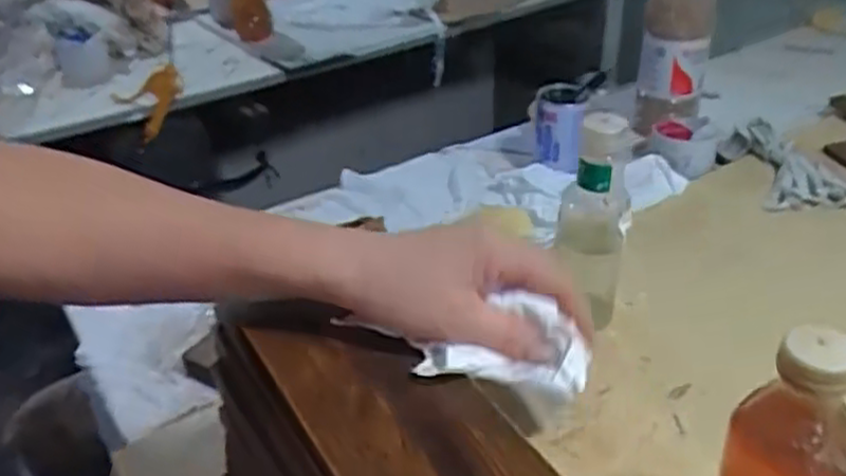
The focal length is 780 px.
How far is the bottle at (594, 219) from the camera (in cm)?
71.0
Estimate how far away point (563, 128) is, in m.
0.956
